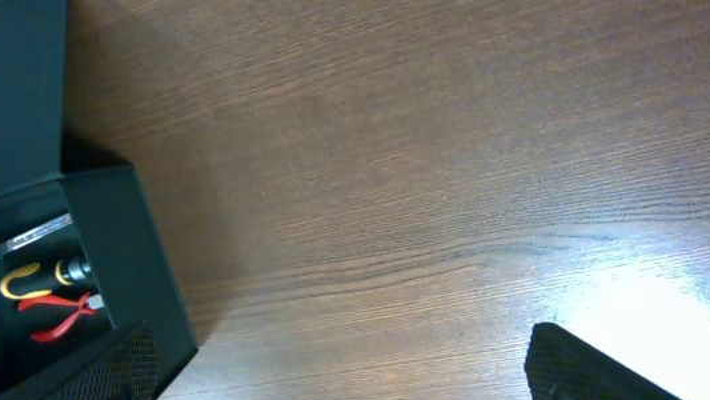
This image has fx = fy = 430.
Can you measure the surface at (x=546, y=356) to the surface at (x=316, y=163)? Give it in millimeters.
Roughly 277 mm in a straight line.

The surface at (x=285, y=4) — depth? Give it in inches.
Roughly 12.9 in.

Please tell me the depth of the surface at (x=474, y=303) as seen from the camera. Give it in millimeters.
Roughly 359 mm from the viewpoint.

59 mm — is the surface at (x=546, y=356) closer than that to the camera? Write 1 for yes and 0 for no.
0

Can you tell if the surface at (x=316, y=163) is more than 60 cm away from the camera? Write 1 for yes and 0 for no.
0

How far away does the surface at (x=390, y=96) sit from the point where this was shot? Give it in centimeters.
I'd estimate 33.3 cm.

